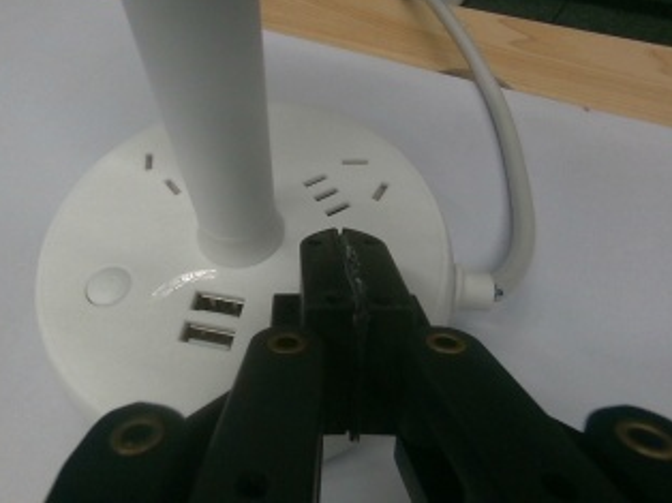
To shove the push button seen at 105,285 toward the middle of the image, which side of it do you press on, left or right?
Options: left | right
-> left
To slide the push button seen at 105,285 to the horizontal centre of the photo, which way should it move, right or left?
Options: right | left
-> right
